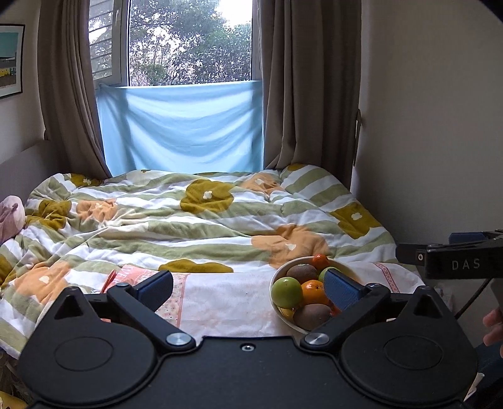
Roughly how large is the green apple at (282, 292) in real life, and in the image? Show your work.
Physical size ≈ 5.3 cm
Opposite edges: (270, 292), (302, 292)
Apparent size = 302 - 270 = 32 px
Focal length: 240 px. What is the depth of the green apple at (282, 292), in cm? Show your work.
Distance from the camera = focal length * physical size / apparent size = 240 * 5.3 / 32 = 39.8 cm
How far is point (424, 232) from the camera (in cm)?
85.1
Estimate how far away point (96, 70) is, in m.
1.162
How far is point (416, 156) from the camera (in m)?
0.860
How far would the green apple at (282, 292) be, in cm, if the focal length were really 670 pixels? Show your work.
Distance from the camera = focal length * physical size / apparent size = 670 * 5.3 / 32 = 111.0 cm
